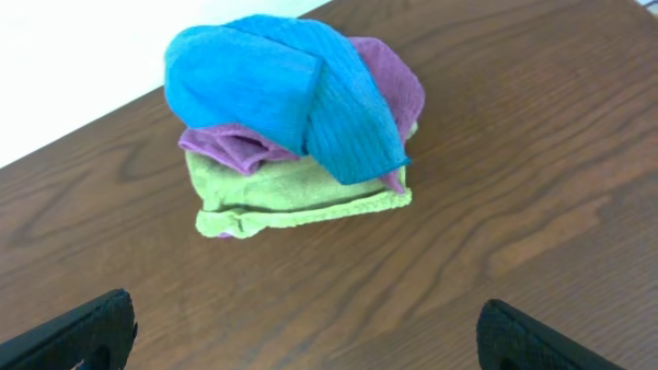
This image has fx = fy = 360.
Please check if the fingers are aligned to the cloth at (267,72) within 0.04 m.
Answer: No
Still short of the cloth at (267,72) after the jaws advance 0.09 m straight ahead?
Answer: Yes
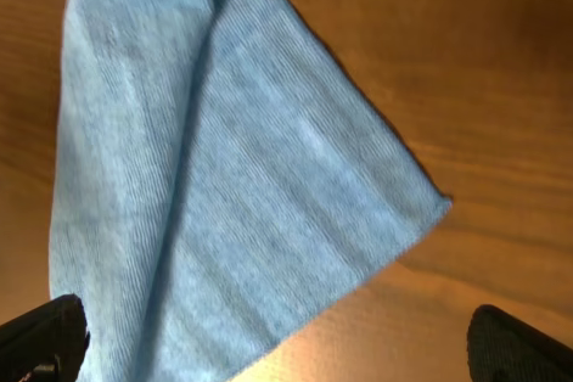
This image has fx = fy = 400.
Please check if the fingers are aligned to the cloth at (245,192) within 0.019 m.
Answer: No
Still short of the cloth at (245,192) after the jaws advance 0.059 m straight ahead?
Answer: Yes
